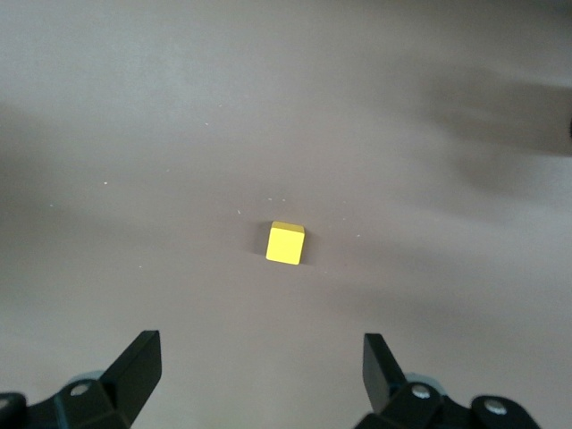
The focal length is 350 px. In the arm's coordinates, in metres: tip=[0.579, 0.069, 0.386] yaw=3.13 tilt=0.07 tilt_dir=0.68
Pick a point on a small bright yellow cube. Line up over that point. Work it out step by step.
Small bright yellow cube: at (287, 236)
Going straight down, the gripper lands at: (292, 214)
Error right in the picture ≈ -0.006 m
Error up in the picture ≈ -0.025 m
Picture right, in the arm's axes = (cos(yaw), sin(yaw)) = (cos(3.13), sin(3.13)) = (-1.000, 0.012)
Picture up, in the arm's axes = (-sin(yaw), cos(yaw)) = (-0.012, -1.000)
Move = error right · picture right + error up · picture up = -0.006 · (-1.000, 0.012) + (-0.025) · (-0.012, -1.000) = (0.006, 0.025) m
Goal = tip + move = (0.579, 0.069) + (0.006, 0.025) = (0.585, 0.094) m
Distance to move = √(0.006² + 0.025²) = 0.026 m
Lined up before moving (within 0.02 m)? 0.026 ≥ 0.02, so no
